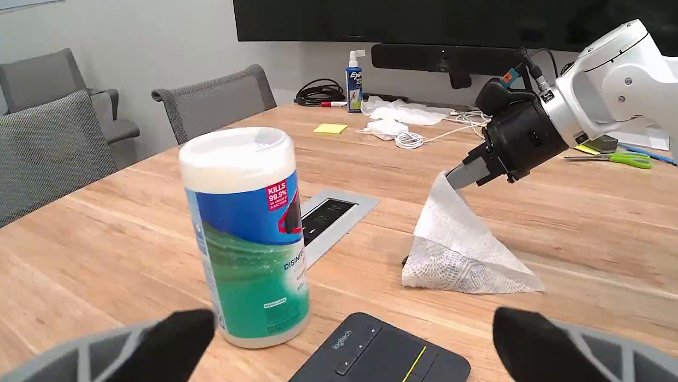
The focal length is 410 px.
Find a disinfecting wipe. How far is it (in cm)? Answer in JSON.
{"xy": [236, 170], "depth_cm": 34.6}
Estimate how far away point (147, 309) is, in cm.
49.4
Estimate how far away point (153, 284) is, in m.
0.540
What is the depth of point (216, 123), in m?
1.245
